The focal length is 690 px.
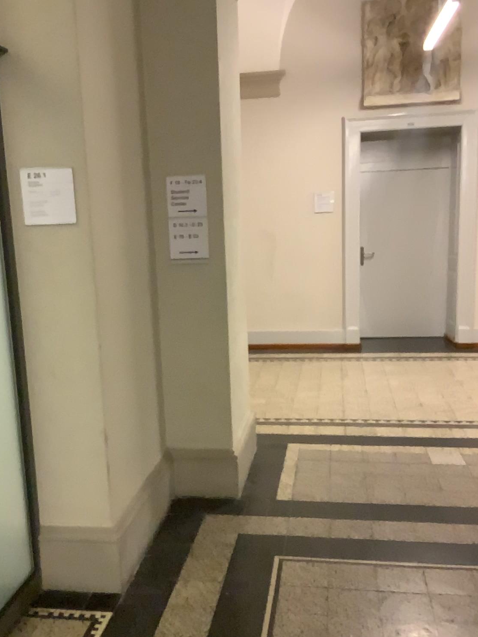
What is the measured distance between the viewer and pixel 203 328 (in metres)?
3.72

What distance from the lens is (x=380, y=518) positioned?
343cm

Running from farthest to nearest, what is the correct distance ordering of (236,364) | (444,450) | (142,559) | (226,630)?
(444,450) > (236,364) > (142,559) > (226,630)

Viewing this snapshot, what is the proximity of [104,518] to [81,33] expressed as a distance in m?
1.91

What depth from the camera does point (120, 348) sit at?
9.81 ft

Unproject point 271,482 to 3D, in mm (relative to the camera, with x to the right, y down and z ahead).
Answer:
(185, 942, 3913)

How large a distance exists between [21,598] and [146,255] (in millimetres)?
1674

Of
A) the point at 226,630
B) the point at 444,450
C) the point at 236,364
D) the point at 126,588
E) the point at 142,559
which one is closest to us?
the point at 226,630

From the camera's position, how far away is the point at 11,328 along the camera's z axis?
277cm

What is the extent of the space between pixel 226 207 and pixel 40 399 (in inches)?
61.3

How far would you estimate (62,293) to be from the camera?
8.90 ft

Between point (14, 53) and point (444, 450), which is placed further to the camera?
point (444, 450)

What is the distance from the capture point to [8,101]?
8.54 ft

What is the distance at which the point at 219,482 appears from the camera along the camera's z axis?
3.74 meters

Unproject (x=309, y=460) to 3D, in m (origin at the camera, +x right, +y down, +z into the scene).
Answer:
(0.44, 0.88, 4.25)

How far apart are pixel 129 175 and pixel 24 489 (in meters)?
1.54

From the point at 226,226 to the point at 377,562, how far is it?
1.89 meters

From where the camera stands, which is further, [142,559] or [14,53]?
[142,559]

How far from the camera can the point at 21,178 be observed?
2640 mm

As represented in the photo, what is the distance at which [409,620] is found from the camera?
2.57 m

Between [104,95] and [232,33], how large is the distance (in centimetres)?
145

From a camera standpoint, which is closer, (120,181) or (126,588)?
(126,588)

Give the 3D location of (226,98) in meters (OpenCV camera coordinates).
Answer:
(-0.07, -1.18, 3.72)
